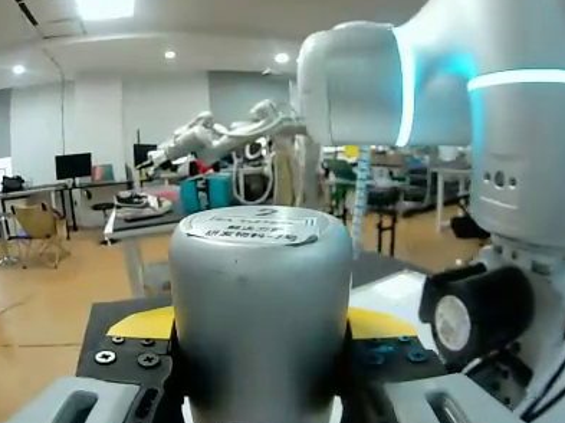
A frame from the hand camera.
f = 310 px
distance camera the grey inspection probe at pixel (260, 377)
7.6 cm.
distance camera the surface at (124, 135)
430.6 cm.
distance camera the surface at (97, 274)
251.9 cm.
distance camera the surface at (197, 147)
145.8 cm.
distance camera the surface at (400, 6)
271.9 cm.
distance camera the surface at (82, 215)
412.6 cm.
